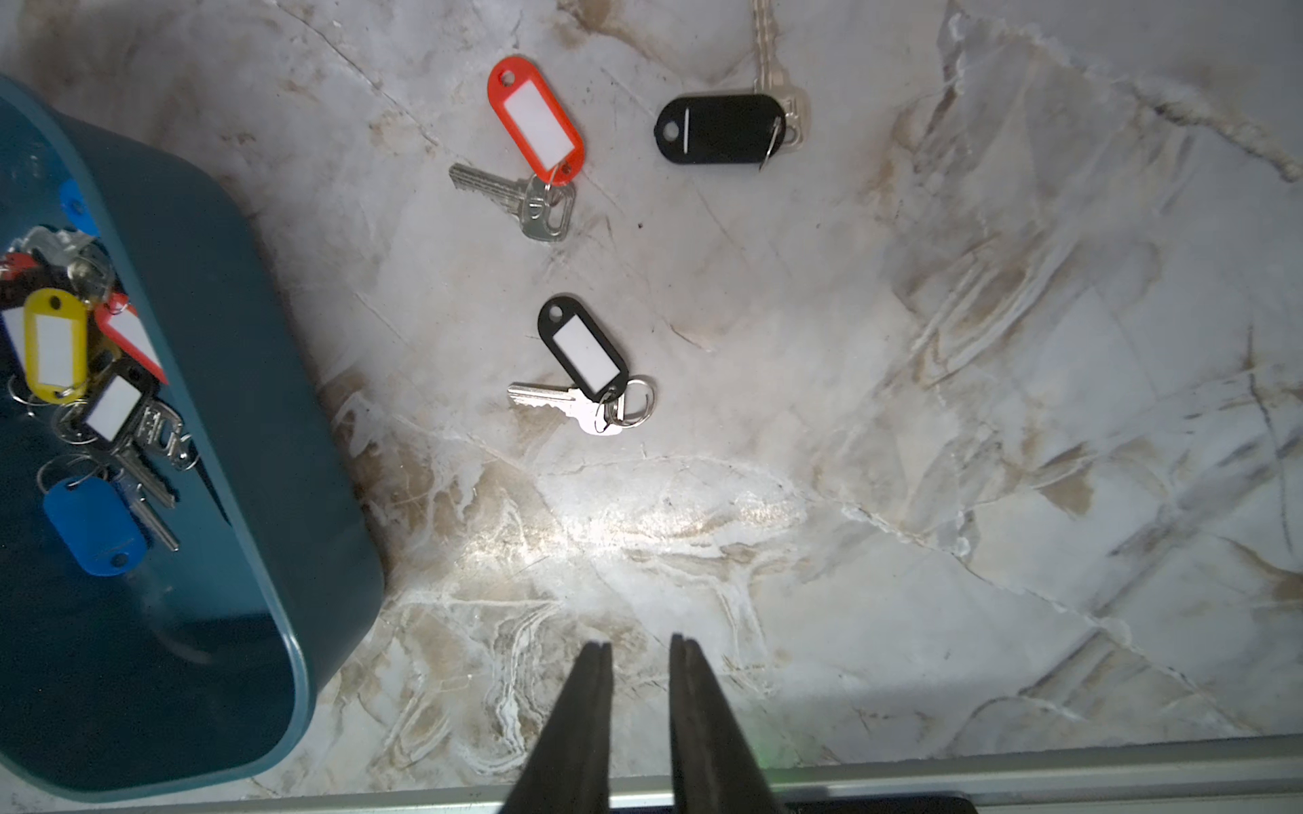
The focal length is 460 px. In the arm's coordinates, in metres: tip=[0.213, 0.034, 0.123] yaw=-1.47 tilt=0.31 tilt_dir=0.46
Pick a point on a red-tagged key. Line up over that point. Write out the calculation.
Red-tagged key: pixel (536, 127)
Going straight down, the gripper lands at: (673, 478)
Error right in the picture ≈ -0.056 m
Error up in the picture ≈ 0.135 m
Picture right, in the arm's axes = (cos(yaw), sin(yaw)) = (cos(-1.47), sin(-1.47)) = (0.101, -0.995)
Picture up, in the arm's axes = (-sin(yaw), cos(yaw)) = (0.995, 0.101)
Move = error right · picture right + error up · picture up = -0.056 · (0.101, -0.995) + 0.135 · (0.995, 0.101) = (0.129, 0.069) m
New position = tip + move = (0.213, 0.034) + (0.129, 0.069) = (0.342, 0.103) m
Length of the move = √(0.129² + 0.069²) = 0.146 m
Lined up before moving (within 0.02 m)? 0.146 ≥ 0.02, so no
